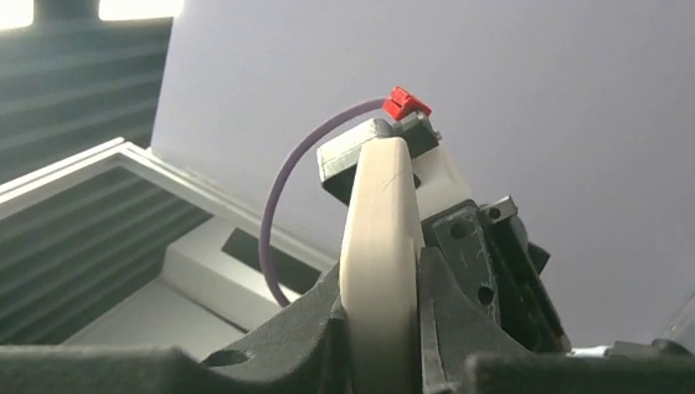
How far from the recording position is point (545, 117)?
671 mm

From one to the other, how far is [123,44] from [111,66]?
12.7 cm

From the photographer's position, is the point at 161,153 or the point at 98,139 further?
the point at 98,139

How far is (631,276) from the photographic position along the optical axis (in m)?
0.707

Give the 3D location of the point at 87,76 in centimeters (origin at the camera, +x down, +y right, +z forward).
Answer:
(-58.1, -123.7, 275.0)

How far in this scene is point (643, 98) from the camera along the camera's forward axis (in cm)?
61.1

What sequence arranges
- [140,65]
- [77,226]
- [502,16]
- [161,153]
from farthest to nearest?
[77,226] → [140,65] → [161,153] → [502,16]

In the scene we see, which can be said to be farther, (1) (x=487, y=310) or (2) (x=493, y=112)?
(2) (x=493, y=112)

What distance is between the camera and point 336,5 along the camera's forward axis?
0.731 m

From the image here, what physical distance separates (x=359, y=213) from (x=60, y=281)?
3.623m

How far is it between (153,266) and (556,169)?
364.9 cm

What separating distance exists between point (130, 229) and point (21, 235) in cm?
69.3

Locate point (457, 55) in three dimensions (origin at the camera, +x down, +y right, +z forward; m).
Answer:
(-0.184, 0.144, 0.687)

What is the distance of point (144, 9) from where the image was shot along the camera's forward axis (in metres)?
2.564

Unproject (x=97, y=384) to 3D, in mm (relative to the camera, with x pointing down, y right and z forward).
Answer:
(11, -15, 35)

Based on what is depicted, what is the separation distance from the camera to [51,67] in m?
2.563

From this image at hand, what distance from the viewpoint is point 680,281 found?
0.681 meters

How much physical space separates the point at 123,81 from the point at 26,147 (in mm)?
557

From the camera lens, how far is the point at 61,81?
2.646m

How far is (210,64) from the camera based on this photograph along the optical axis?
856mm

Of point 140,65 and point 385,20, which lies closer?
point 385,20

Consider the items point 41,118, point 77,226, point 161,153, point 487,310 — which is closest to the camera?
point 487,310

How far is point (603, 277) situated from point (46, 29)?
2520mm
